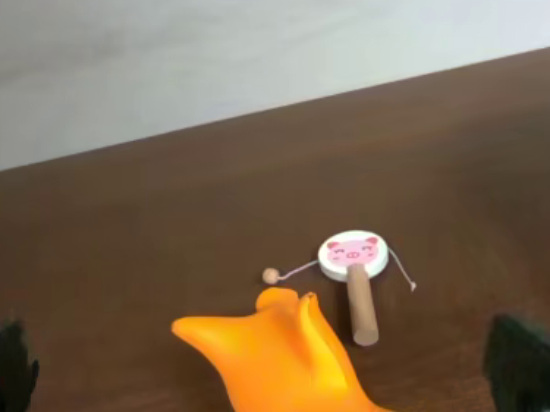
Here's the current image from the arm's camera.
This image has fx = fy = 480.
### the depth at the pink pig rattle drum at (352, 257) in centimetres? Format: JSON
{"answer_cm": 34.5}

